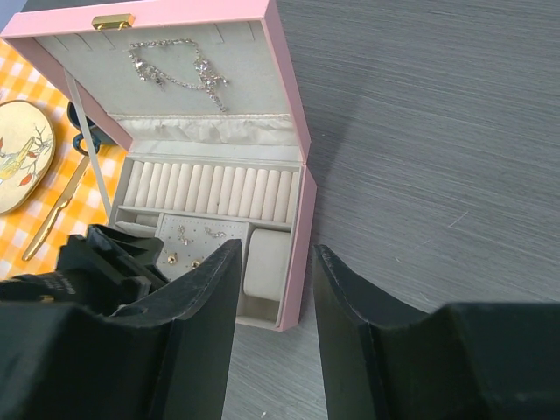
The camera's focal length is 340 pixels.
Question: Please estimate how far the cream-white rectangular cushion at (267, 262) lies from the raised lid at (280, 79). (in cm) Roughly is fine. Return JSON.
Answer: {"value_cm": 18}

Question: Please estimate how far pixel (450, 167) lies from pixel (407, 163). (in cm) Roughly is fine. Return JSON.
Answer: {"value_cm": 5}

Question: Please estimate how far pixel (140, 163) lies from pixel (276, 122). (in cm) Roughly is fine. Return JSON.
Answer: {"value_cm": 19}

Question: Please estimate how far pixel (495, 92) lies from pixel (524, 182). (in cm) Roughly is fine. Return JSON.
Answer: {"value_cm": 11}

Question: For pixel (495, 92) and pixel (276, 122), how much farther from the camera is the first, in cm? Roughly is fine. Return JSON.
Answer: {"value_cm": 7}

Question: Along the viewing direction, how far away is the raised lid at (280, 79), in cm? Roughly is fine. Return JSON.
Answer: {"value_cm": 26}

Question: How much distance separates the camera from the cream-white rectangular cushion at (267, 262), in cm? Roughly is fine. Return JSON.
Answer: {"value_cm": 35}

